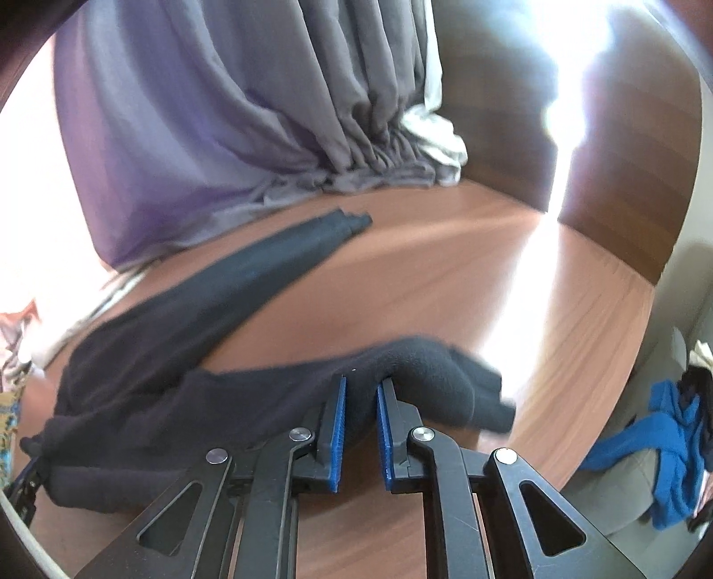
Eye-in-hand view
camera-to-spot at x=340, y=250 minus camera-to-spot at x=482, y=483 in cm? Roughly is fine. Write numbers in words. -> Thirty-three centimetres.
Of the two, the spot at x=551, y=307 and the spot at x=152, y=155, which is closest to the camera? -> The spot at x=551, y=307.
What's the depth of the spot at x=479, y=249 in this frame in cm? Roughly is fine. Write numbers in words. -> Thirty-six centimetres.
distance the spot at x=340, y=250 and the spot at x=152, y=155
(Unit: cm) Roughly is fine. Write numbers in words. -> Thirty-eight centimetres.
